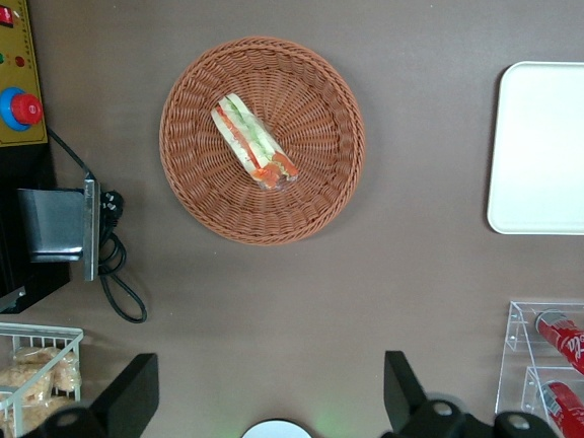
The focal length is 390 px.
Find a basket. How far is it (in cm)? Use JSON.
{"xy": [324, 191], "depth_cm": 60.3}
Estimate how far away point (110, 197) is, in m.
0.604
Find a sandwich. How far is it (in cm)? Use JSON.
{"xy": [254, 142], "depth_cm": 50.5}
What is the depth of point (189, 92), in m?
0.559
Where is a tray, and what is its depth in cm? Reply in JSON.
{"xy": [567, 154], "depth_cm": 61.1}
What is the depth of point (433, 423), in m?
0.097
